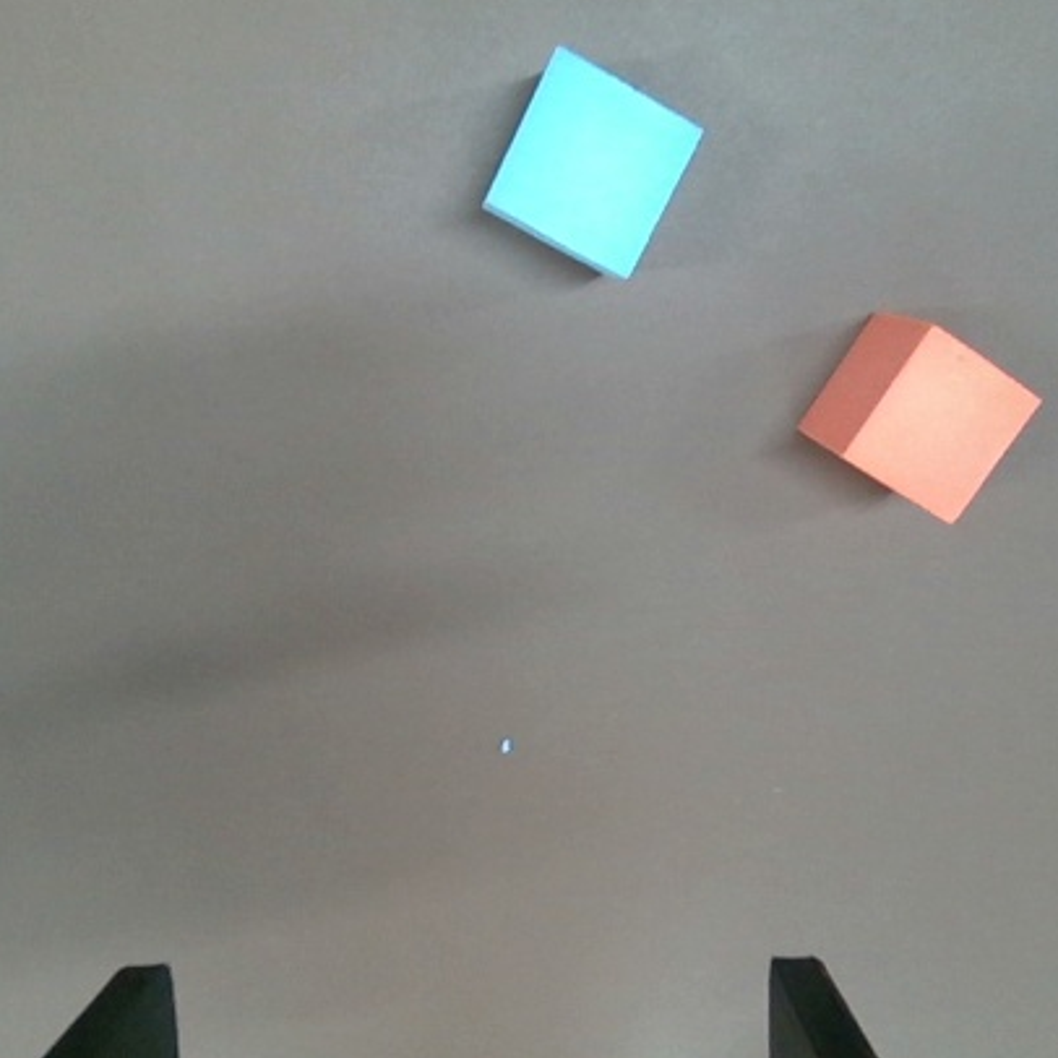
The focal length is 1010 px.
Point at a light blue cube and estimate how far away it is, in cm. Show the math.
Pixel: (595, 162)
Opposite edges: (552, 243), (631, 88)
Apparent span = sqrt((631 - 552)^2 + (243 - 88)^2) = 174 px
True span ≈ 6.0 cm
Depth = focal length * true span / apparent span = 1010 * 6.0 / 174 = 34.8 cm
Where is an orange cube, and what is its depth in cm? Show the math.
Pixel: (913, 410)
Opposite edges: (841, 360), (995, 464)
Apparent span = sqrt((995 - 841)^2 + (464 - 360)^2) = 186 px
True span ≈ 8.0 cm
Depth = focal length * true span / apparent span = 1010 * 8.0 / 186 = 43.4 cm
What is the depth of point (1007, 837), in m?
0.554
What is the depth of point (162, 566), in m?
0.462
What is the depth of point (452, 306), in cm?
43.3
